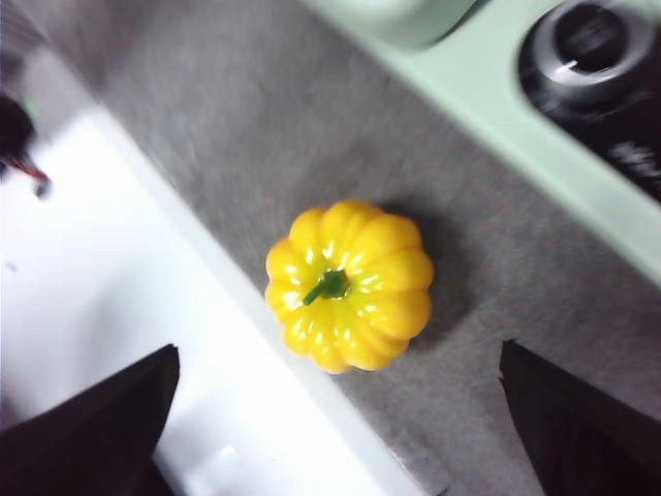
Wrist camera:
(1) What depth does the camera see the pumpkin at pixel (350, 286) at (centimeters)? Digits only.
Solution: 21
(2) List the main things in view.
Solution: pumpkin, grey surface, white basin, pale green object with a black knob, gripper fingers
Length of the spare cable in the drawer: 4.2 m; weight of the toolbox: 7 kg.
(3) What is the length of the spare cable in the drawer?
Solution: The spare cable is 4.2 m long.
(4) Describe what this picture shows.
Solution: A shiny yellow pumpkin with a green stem sits on a grey surface between a white basin and a pale green object with a black knob, with dark gripper fingers at the bottom.
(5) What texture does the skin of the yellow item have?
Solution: ribbed and glossy
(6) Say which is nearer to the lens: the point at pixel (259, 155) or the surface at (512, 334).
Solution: surface at (512, 334)
